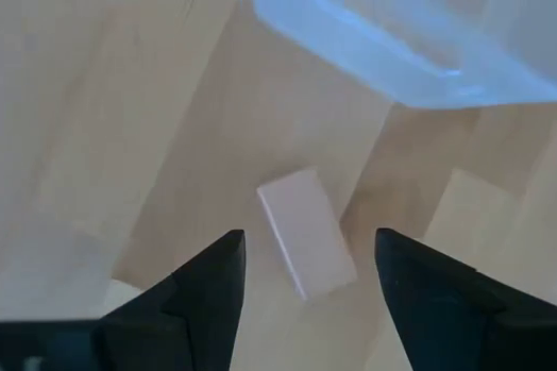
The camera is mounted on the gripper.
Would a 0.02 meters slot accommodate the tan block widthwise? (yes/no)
No
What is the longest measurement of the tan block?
About 0.067 meters
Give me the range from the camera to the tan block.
About 0.177 meters
